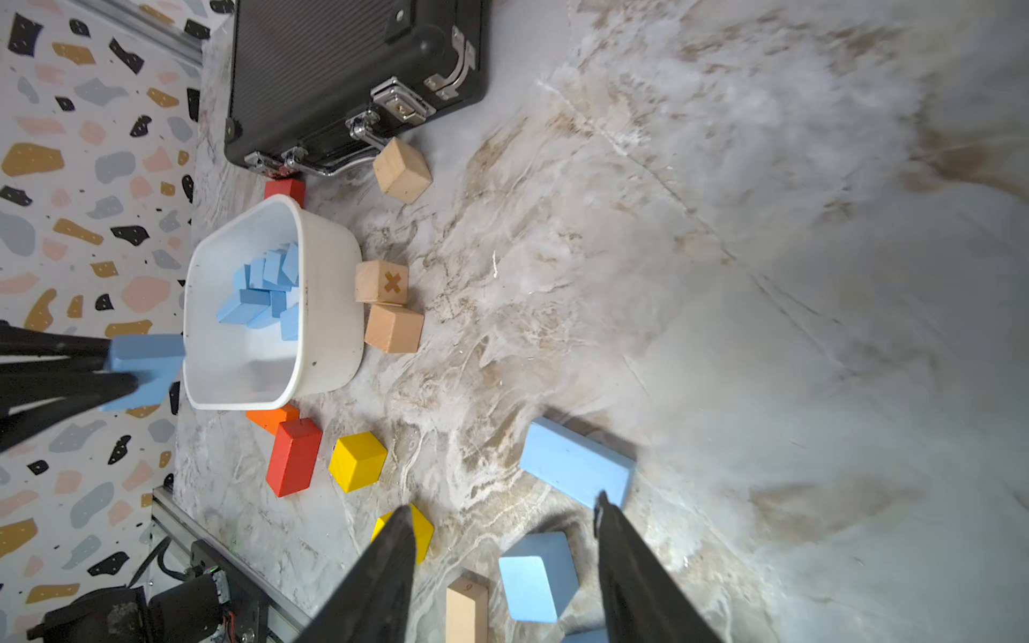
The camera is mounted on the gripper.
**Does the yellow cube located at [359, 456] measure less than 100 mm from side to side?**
yes

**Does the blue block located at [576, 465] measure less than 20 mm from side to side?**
no

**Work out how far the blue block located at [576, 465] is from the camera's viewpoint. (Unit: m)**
Close to 0.197 m.

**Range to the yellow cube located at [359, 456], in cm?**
I'd estimate 28.3 cm.

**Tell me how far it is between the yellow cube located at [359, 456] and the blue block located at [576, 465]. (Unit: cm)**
I get 17.9 cm.

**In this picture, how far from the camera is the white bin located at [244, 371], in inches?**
It's about 17.0 in away.

